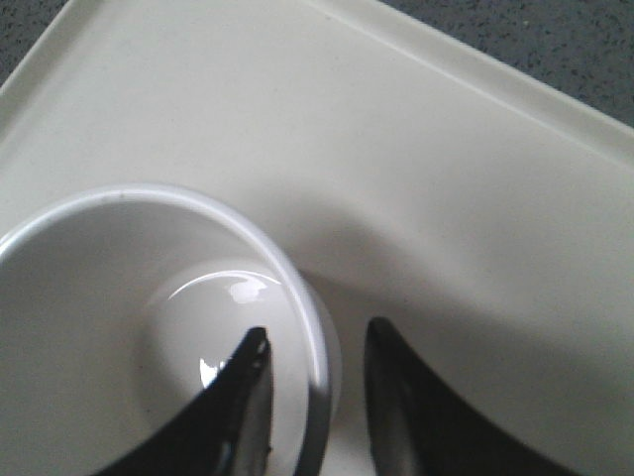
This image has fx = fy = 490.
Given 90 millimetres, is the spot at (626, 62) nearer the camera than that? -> No
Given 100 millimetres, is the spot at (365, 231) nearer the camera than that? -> No
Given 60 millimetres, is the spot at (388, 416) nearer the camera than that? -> No
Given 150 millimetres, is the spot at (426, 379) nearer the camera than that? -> Yes
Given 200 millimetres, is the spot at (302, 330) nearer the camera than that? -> Yes
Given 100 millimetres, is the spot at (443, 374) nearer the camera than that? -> No
